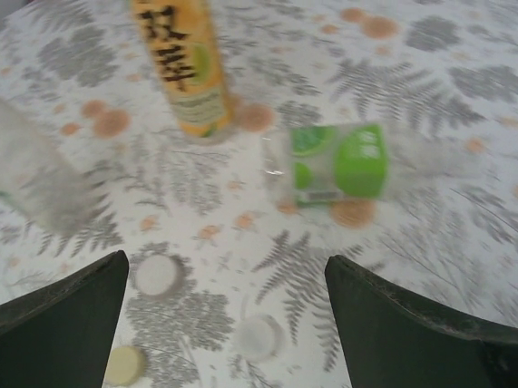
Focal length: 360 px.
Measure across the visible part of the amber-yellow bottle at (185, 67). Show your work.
True size ≈ 5.4 cm
Endpoints: (159, 75), (219, 59)
Size in the image = √((219 − 159)² + (75 − 59)²) = 62 px
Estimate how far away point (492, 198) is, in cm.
30.1
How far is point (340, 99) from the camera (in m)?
0.382
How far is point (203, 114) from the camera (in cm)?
34.3
